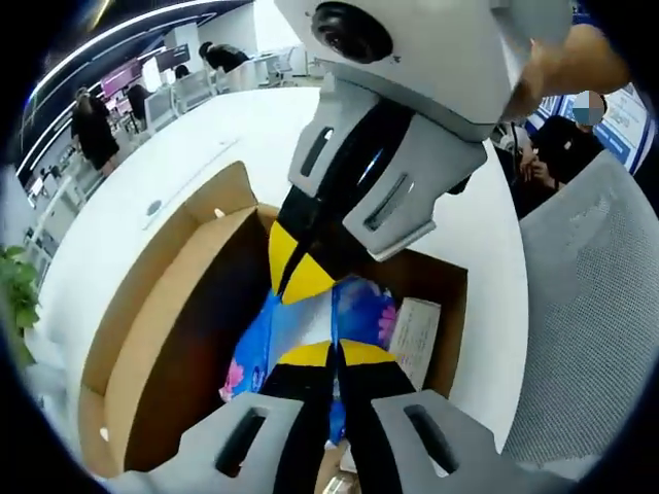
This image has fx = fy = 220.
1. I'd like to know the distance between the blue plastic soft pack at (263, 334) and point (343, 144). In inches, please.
approx. 4.9 in
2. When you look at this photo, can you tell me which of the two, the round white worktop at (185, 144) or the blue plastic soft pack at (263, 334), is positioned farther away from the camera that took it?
the round white worktop
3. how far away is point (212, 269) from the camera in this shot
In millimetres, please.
approx. 123 mm
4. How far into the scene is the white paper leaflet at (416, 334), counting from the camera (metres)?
approx. 0.119 m
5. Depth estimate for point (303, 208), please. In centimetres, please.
approx. 10.7 cm
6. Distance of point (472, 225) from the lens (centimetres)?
approx. 25.3 cm
